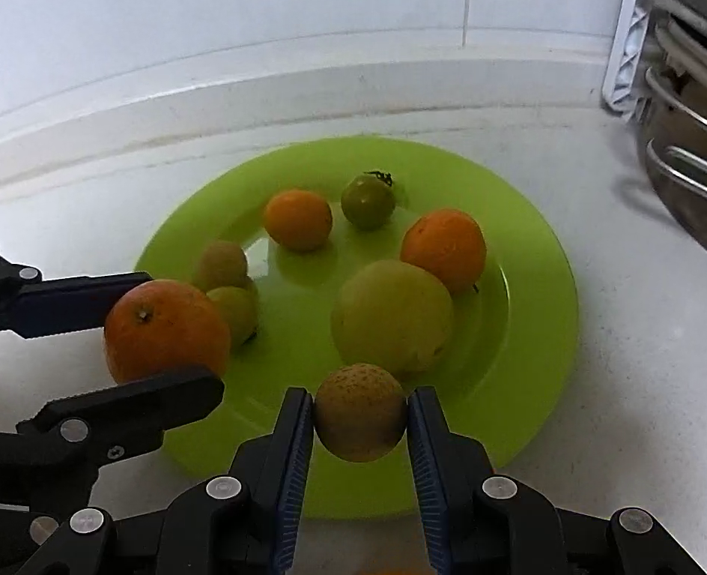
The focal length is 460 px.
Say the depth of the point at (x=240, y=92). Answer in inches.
12.3 in

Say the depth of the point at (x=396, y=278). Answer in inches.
6.8 in

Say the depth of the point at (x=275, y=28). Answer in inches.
11.4 in

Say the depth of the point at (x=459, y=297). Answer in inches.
8.6 in

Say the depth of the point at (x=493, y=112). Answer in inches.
13.1 in

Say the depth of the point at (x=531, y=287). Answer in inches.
8.2 in

